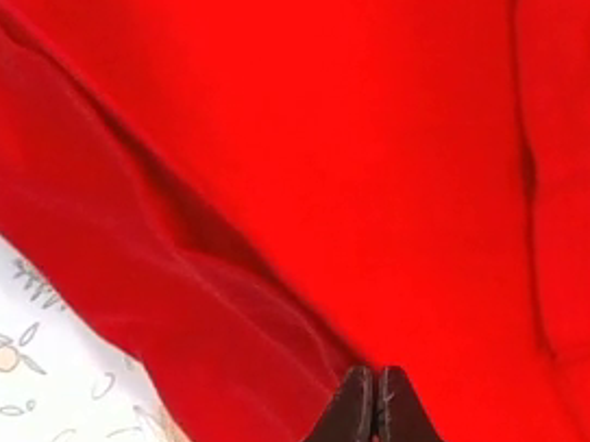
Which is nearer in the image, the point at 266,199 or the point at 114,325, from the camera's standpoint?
the point at 114,325

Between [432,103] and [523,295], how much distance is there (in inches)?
3.14

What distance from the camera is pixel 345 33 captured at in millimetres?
300

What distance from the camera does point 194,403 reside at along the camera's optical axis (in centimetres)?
28.7

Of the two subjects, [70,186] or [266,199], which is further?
[266,199]

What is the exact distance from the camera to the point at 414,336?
0.31 meters

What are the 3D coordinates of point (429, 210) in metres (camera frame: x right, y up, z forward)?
(0.049, 0.004, 0.310)

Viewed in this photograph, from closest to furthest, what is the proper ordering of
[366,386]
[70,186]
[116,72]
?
[366,386] < [70,186] < [116,72]

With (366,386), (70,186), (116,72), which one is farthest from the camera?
(116,72)

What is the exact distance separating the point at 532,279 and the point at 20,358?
0.609ft

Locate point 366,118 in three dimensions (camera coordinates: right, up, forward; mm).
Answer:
(26, 36, 304)

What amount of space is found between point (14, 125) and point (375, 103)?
0.12 metres

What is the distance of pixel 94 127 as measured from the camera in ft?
0.76

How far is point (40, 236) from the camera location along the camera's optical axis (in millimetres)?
260

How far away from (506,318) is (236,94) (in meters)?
0.13

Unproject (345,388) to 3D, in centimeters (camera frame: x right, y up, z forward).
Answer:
(0.8, -2.6, 13.1)

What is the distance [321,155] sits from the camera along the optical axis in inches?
11.94

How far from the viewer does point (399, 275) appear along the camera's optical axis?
31.1 centimetres

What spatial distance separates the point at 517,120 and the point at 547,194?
2.9cm

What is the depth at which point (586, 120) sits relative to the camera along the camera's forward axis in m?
0.31

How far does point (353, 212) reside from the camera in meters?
0.31

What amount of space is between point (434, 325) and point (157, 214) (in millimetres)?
125
